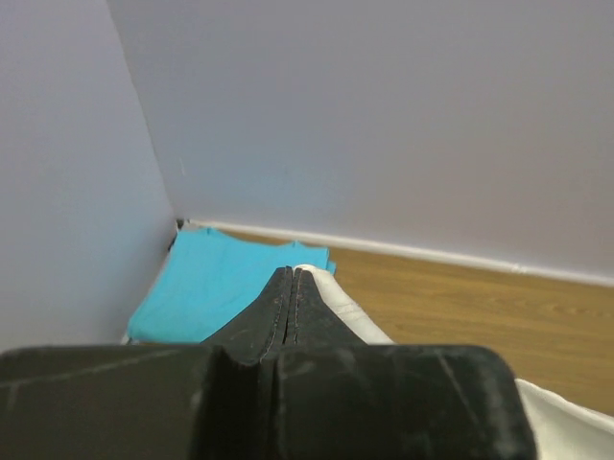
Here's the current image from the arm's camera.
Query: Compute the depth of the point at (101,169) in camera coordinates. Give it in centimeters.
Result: Approximately 47 centimeters.
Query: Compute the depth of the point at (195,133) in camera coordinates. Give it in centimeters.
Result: Approximately 56 centimeters.
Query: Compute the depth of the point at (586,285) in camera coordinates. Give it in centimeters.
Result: Approximately 62 centimeters.
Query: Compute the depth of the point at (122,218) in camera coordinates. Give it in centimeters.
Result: Approximately 53 centimeters.
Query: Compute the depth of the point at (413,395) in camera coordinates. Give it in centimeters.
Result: Approximately 3 centimeters.
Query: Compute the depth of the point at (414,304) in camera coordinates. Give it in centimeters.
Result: Approximately 58 centimeters.
